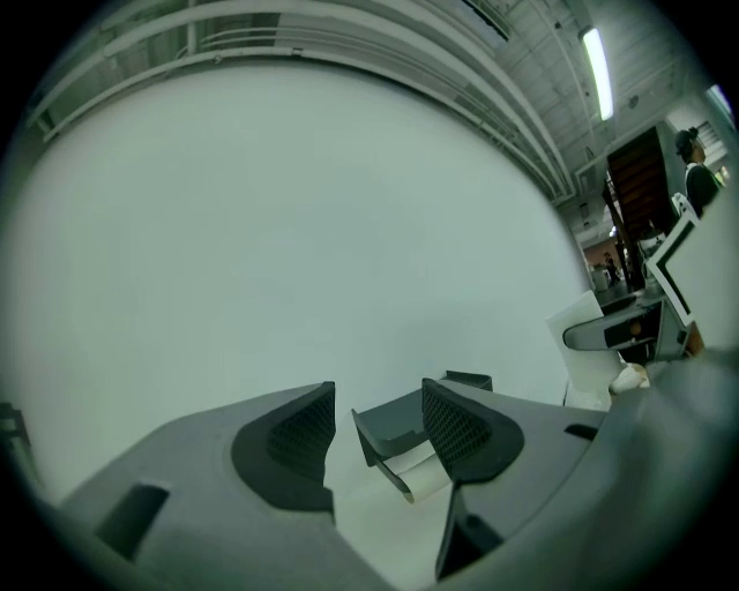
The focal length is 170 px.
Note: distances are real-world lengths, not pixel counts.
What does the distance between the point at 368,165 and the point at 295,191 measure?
183 mm

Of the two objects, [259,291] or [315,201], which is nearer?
[259,291]

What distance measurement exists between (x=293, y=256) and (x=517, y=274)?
627 mm

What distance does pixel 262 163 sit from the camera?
0.791ft

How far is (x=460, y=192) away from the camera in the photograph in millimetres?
455

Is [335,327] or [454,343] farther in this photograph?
[454,343]

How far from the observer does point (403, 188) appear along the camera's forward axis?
34.9cm

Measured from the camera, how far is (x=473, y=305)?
333mm

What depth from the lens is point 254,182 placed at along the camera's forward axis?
227mm

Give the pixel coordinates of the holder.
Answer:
(398, 426)

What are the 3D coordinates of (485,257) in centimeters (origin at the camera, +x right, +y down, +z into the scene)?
(29.2, -9.4, 40.1)

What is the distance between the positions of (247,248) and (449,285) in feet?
1.115

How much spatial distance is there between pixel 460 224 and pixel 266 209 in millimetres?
419

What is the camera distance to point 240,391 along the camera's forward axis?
0.158 m

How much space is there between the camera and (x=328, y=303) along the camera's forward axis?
0.225 meters

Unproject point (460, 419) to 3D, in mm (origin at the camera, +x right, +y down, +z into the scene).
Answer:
(43, 62, 70)

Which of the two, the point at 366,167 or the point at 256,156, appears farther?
the point at 366,167

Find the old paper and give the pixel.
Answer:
[417,480]

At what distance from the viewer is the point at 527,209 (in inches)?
31.72
